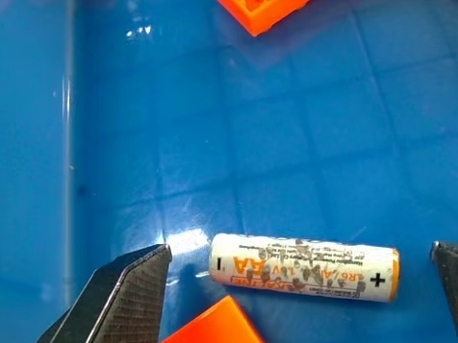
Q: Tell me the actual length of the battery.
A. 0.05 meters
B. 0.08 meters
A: A
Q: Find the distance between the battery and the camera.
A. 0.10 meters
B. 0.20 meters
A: A
